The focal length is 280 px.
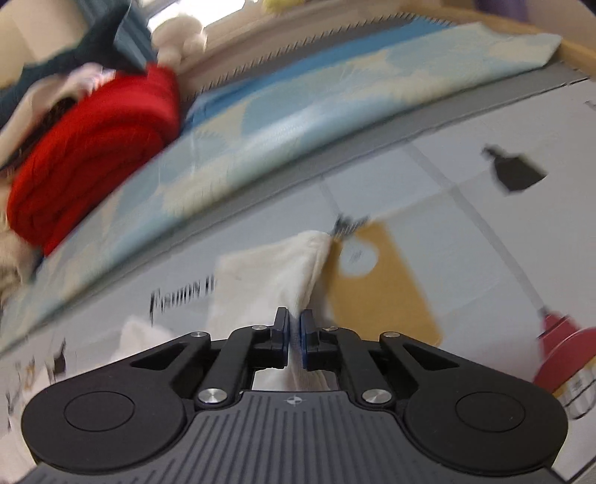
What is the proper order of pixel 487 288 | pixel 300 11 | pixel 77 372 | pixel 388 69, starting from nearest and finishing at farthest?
1. pixel 487 288
2. pixel 77 372
3. pixel 388 69
4. pixel 300 11

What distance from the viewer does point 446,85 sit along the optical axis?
0.930 feet

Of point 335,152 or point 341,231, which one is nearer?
point 341,231

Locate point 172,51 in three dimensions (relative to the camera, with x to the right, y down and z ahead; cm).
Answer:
(-44.2, -71.4, 74.0)

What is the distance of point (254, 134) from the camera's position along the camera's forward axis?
1.316 ft

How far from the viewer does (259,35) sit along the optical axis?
2.400 feet

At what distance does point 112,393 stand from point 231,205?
27.8 cm

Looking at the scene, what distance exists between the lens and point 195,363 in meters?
0.07

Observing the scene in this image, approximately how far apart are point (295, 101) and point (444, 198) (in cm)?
31.9

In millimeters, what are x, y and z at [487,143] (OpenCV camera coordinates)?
(189, -106, 213)

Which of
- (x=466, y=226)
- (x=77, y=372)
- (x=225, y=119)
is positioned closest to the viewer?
(x=466, y=226)

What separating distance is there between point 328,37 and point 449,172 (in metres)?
0.81

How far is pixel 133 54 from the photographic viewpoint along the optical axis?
490 millimetres

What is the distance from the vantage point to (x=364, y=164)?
0.26 meters

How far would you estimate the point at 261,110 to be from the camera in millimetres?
438

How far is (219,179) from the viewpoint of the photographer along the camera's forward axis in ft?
1.09

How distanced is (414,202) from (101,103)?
0.61 m

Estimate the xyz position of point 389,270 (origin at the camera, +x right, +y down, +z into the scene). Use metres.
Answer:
(0.065, 0.014, 0.186)

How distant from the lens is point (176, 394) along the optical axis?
54 millimetres

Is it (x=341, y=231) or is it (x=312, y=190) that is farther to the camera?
(x=312, y=190)

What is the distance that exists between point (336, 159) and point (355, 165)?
2.8 centimetres

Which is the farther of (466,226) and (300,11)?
(300,11)

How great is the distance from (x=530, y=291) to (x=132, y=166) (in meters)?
0.66
